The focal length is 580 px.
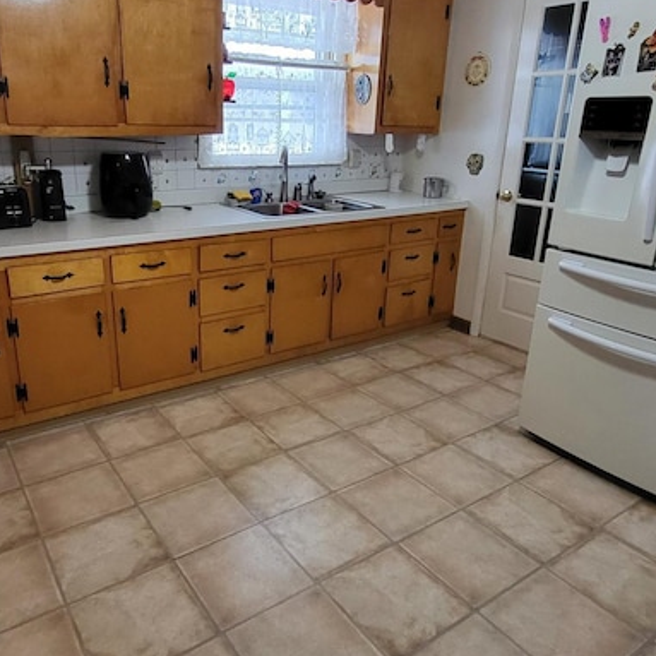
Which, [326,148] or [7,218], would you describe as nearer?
[7,218]

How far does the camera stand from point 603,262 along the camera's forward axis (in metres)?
2.30

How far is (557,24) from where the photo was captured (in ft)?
10.7

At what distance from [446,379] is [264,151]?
1.75 meters

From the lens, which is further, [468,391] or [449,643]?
[468,391]

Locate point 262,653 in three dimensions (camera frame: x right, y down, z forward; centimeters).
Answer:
(-18, 89, 161)

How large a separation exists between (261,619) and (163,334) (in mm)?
1479

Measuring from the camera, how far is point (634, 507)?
233 centimetres

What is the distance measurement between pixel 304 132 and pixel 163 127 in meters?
1.15

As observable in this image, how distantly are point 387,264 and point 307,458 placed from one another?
4.93 ft

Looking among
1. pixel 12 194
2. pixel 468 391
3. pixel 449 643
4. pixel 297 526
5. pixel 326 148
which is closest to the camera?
pixel 449 643

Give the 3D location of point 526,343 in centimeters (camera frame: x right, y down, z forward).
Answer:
(125, 9, 375)

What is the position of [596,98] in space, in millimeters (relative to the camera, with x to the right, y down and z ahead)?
(1011, -871, 2230)

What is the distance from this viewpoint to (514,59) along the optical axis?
3.45 metres

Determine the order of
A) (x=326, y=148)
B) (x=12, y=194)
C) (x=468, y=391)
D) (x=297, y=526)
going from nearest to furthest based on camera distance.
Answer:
(x=297, y=526) → (x=12, y=194) → (x=468, y=391) → (x=326, y=148)

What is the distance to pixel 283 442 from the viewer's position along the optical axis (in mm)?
2613

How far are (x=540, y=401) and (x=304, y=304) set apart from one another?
4.33 feet

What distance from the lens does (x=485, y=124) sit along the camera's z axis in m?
3.65

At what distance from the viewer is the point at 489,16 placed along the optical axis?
352 centimetres

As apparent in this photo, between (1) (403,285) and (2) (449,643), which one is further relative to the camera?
(1) (403,285)

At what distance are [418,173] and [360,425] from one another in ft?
6.89

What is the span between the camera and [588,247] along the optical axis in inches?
92.0

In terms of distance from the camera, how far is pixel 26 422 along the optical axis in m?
2.50
